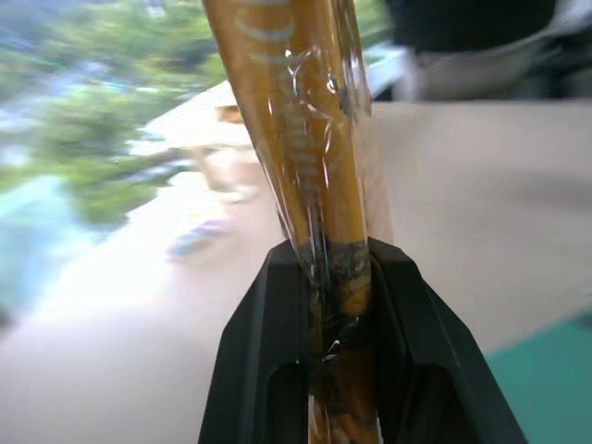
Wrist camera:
**Give me the range from the camera to the spot at (395, 84).
[a] 16.1 inches [b] 60.9 inches [c] 39.0 inches [d] 25.0 inches**
c

**depth from camera for the spot at (382, 324)
[a] 4.7 inches [b] 2.6 inches**
b

**The spot at (358, 343) vs the spot at (194, 218), which is nearer the lens?
[a] the spot at (194, 218) [b] the spot at (358, 343)**
b

**depth of the spot at (346, 260)
[a] 2.7 inches [b] 11.7 inches [c] 1.3 inches [d] 5.7 inches**
a

**At what distance from the camera does the spot at (270, 288) appear?
[a] 2.6 inches [b] 5.5 inches**
a

**Estimate the distance from the camera to the spot at (346, 173).
[a] 16.3 inches [b] 2.6 inches [c] 4.7 inches [d] 8.8 inches**
b

**Tell me the distance between the spot at (346, 260) and the spot at (395, 84).
[a] 40.7 inches [b] 74.5 inches**
a

